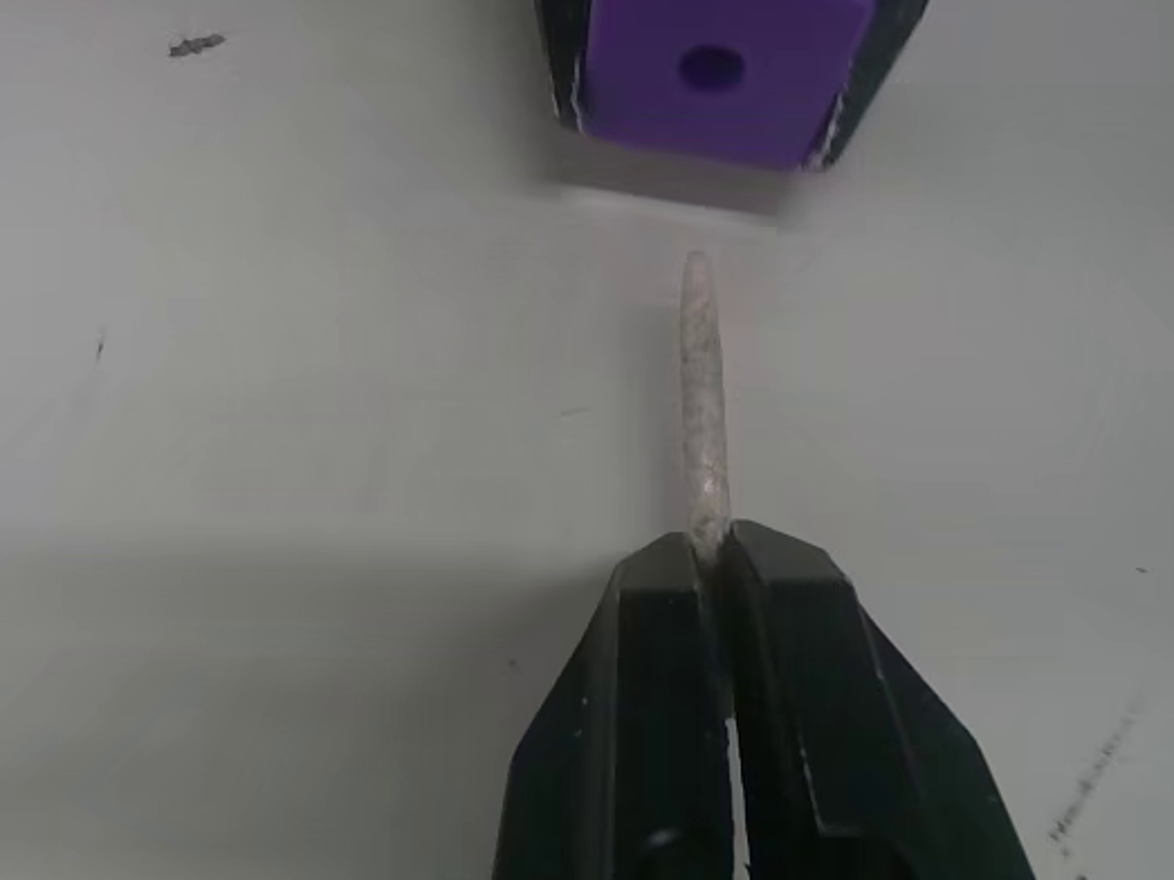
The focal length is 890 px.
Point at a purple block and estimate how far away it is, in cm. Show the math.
Location: (712, 55)
Edges: (587, 53), (854, 53)
Apparent size = 854 - 587 = 267 px
Actual size: about 3.0 cm
Distance from the camera = focal length * actual size / apparent size = 890 * 3.0 / 267 = 10.0 cm
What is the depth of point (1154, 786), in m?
0.109
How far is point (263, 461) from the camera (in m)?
0.112
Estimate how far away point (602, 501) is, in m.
0.112
